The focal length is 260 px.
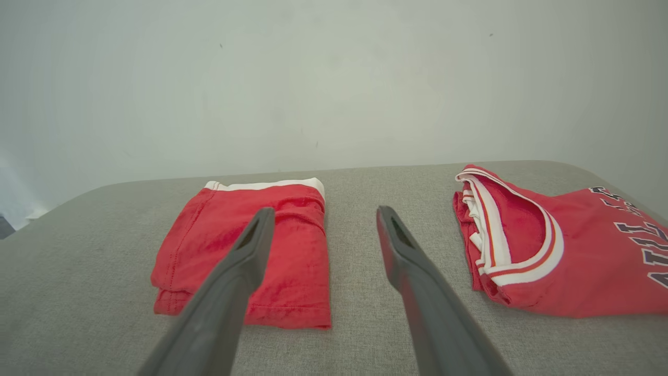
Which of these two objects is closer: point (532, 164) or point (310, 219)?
point (310, 219)

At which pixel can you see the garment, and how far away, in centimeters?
(299,245), 24.6 centimeters

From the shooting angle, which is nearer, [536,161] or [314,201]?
[314,201]

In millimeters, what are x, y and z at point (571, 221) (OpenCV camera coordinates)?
(227, 14, 233)

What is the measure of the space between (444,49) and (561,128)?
33.0cm

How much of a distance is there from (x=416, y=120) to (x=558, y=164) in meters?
0.292

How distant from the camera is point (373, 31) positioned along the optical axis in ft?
1.712

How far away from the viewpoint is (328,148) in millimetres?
661

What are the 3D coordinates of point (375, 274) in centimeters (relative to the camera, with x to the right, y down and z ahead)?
(4.1, 6.5, 24.7)

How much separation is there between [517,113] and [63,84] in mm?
1173

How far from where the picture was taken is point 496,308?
20.6 centimetres

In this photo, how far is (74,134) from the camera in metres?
0.739

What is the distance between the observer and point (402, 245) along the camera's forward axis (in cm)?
8.6

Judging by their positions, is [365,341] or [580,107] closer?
[365,341]

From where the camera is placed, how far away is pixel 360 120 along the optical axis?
0.616 meters

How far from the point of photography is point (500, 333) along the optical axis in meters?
0.190

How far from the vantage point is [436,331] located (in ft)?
0.201

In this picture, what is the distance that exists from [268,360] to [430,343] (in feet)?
0.583
